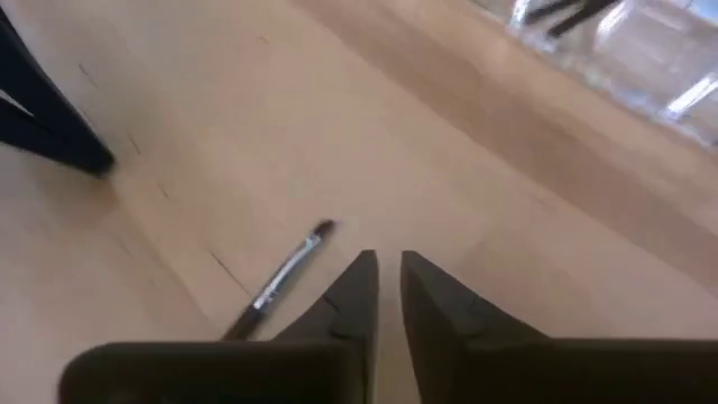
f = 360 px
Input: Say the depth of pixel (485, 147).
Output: 13.9 cm
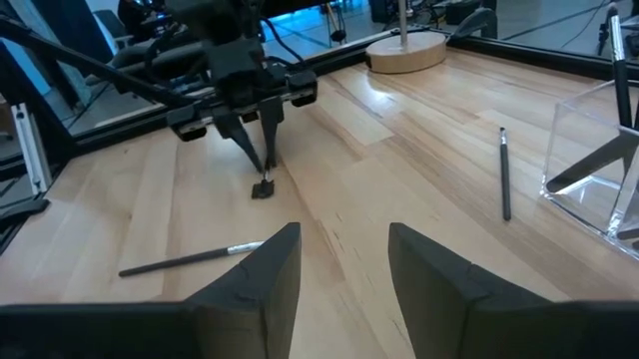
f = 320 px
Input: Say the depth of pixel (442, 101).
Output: 43.4 cm
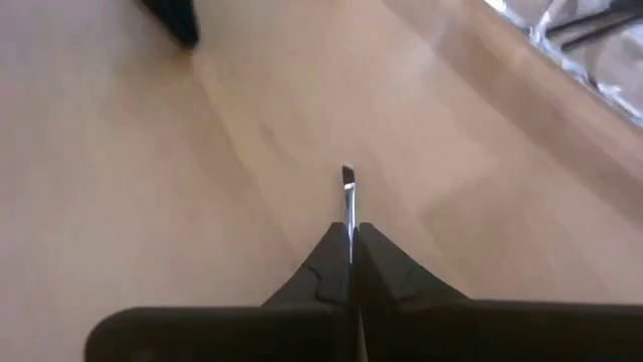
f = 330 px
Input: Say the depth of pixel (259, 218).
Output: 11.8 cm
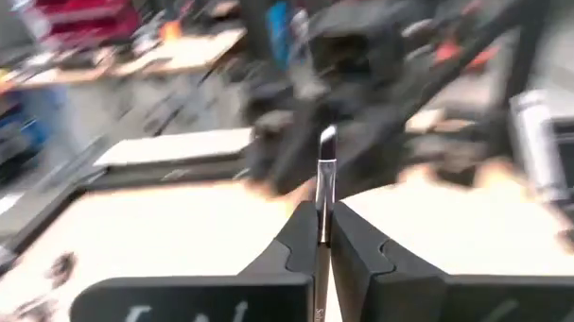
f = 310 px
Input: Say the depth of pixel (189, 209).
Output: 48.5 cm
